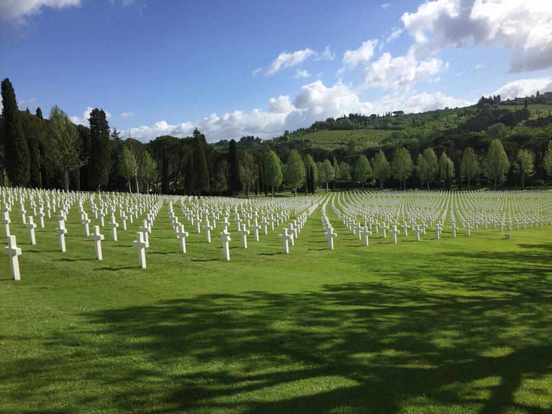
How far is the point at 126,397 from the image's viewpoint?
133 inches

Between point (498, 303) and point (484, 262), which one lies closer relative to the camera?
point (498, 303)

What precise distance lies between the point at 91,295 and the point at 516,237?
67.1 feet

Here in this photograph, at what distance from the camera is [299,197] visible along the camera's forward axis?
210ft

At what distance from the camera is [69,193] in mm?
28109

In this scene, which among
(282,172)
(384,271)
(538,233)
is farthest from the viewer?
(282,172)

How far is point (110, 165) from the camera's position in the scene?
64.9 m

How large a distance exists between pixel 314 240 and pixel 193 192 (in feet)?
185

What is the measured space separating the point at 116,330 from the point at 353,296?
4174 mm

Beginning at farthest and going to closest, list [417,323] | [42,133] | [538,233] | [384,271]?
[42,133] → [538,233] → [384,271] → [417,323]

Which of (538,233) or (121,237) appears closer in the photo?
(121,237)

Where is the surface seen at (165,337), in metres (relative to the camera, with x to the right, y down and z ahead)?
(-1.41, 1.67, 4.61)

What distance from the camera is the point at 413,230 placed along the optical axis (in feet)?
65.1

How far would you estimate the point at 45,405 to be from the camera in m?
3.23

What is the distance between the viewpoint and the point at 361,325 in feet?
17.5

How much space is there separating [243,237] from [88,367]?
770 cm

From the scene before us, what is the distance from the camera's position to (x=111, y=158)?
64500mm

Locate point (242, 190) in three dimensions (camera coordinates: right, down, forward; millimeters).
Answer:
(-6616, -3229, 70938)

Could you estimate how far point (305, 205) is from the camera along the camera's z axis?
38.4 metres

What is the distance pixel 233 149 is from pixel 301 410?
212 ft

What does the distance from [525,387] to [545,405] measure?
12.7 inches

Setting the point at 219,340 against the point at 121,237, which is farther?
the point at 121,237

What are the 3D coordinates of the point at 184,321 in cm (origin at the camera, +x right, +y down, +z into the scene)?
(-131, 163, 514)
